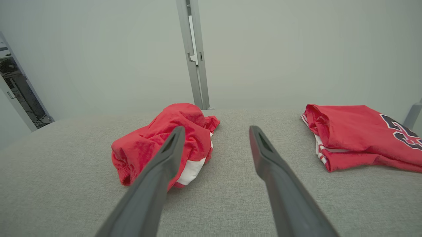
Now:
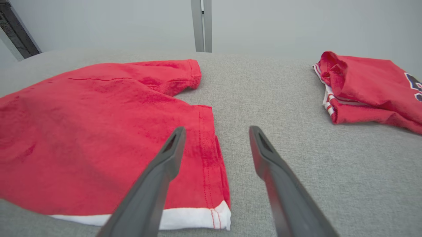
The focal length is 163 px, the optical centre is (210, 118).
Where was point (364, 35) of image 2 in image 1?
[340, 78]
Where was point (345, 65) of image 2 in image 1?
[327, 118]
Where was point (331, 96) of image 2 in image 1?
[321, 147]
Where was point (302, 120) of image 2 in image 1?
[301, 171]
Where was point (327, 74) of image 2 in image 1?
[314, 125]
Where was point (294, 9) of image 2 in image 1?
[275, 65]
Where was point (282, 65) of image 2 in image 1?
[274, 117]
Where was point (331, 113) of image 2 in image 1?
[324, 162]
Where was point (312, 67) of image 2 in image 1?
[300, 117]
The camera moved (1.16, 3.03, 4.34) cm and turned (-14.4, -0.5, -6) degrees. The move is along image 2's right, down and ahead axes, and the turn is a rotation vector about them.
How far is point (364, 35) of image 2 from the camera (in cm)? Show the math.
In image 1: (340, 78)
Lens distortion: too large to triangulate
Depth by eye ≈ 56.0 cm
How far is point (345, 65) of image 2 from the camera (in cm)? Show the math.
In image 1: (327, 118)
Lens distortion: small
Corrected for the turn = (327, 118) rotated by (14.4, 0.5, 6) degrees = (333, 89)
Parallax in y = 89 - 65 = 24 px
Pixels from centre = 89 - 118 = -29 px
Depth = (focal length · move down - pixels from centre · move ahead) / parallax = (163 · 3.03 - (-29) · 4.34) / 24 = (493.89 - (-125.86)) / 24 = 619.75 / 24 = 25.8 cm
